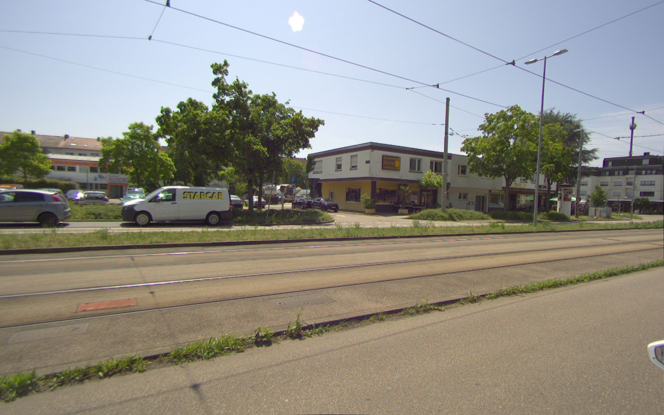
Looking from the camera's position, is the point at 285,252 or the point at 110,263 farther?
the point at 285,252

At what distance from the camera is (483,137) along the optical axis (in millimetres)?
32066

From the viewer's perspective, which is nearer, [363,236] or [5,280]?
[5,280]

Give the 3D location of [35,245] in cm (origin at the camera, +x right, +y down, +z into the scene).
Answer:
(-726, 83, 825)

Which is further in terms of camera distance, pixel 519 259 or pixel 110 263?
pixel 519 259

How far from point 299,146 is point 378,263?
56.4 ft

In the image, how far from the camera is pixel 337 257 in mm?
8864

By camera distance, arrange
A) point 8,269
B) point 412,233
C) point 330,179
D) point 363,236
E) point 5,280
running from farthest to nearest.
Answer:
point 330,179, point 412,233, point 363,236, point 8,269, point 5,280

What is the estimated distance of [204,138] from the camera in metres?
18.9

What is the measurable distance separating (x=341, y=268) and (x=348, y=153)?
30.7 meters

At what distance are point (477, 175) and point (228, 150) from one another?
33312 mm

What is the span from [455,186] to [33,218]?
4141 centimetres

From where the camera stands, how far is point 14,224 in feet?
48.4

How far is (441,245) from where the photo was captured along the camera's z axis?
1203 centimetres

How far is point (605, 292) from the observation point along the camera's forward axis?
636 centimetres

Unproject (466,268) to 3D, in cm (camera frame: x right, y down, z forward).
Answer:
(312, 134, 805)

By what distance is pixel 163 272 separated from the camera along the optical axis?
6.72 meters

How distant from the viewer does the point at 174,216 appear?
54.9ft

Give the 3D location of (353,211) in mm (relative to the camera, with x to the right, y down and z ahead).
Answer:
(1933, 141, 34988)

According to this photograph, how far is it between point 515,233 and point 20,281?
18.3 m

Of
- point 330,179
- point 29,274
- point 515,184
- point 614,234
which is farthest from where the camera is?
point 515,184

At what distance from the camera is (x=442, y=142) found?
1205 inches

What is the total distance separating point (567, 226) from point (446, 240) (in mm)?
12549
